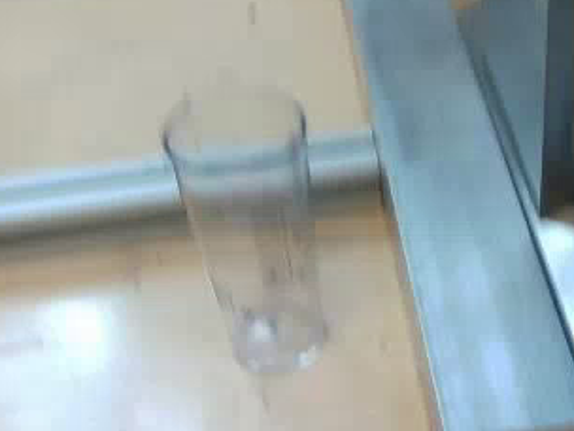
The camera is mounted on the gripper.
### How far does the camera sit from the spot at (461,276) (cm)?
About 43.1 cm

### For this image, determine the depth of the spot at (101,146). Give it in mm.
About 614 mm

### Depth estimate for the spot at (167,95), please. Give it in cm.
About 64.5 cm

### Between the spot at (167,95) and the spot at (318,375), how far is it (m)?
About 0.233 m

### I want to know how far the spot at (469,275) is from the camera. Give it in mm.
About 431 mm

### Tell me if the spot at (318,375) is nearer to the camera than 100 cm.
Yes

